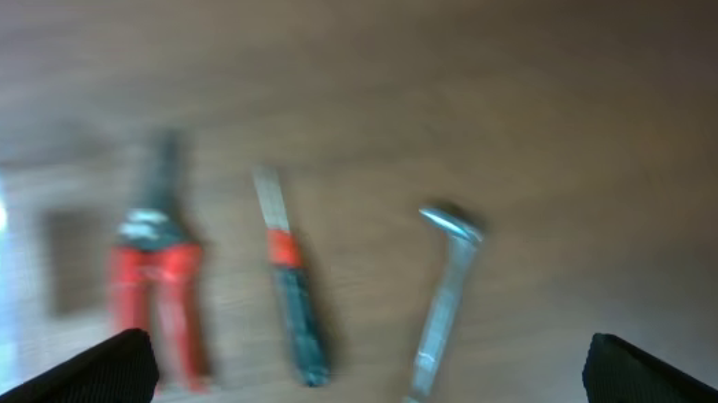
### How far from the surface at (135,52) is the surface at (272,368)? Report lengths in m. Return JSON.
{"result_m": 0.239}

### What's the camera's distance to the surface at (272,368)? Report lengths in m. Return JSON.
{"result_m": 0.290}

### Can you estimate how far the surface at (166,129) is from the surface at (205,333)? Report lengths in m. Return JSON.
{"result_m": 0.141}

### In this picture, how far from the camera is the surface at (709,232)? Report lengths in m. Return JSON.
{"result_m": 0.280}

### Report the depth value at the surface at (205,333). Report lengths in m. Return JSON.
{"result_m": 0.295}

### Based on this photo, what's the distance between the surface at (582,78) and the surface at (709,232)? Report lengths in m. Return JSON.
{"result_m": 0.128}

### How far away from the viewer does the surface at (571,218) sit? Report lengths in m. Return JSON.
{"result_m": 0.286}

